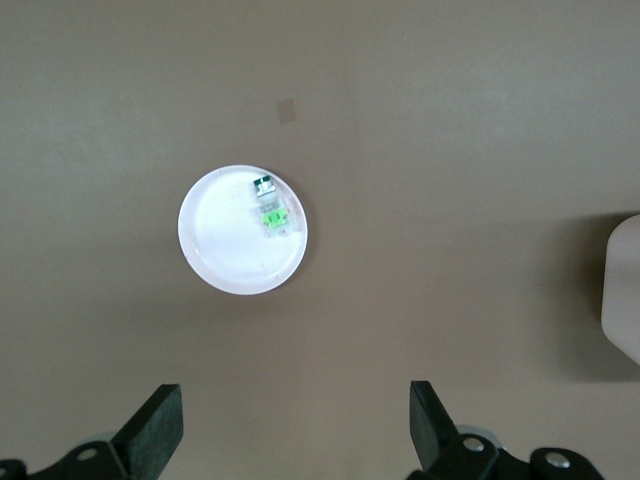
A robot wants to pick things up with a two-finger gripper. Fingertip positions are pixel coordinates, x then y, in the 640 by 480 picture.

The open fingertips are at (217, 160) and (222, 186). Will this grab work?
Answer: Yes

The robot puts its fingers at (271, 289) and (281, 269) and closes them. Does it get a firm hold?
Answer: No

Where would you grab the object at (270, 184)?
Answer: [[270, 270], [282, 289]]

